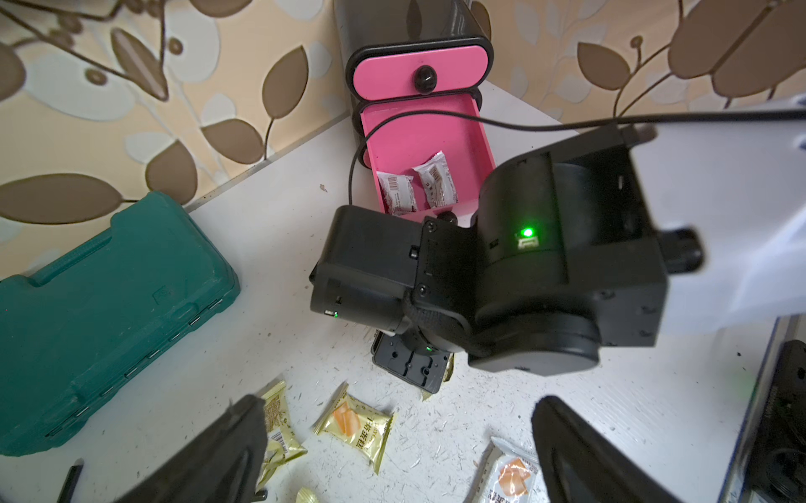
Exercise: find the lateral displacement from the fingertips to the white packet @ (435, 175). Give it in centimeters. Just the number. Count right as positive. 5.2
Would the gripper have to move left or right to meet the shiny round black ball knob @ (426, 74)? right
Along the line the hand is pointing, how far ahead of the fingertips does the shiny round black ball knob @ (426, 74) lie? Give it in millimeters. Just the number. 357
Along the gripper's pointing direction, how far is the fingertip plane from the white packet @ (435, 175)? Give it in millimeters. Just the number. 369
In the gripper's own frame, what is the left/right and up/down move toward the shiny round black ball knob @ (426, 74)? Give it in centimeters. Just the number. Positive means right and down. [3.3, -11.4]
